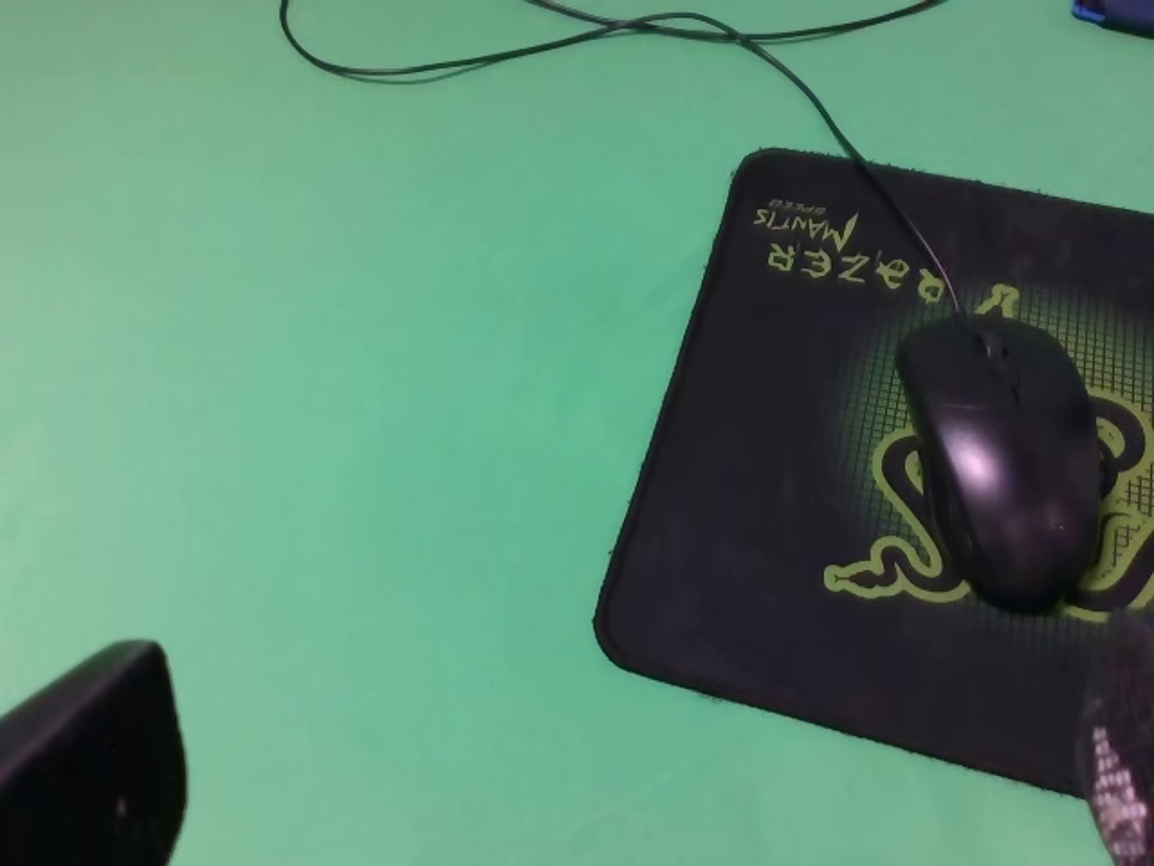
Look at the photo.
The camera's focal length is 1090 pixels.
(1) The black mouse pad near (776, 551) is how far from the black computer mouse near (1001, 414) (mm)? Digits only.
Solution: 88
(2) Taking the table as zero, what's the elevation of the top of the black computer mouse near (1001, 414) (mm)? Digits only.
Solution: 38
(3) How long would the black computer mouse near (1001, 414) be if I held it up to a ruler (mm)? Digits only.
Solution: 108
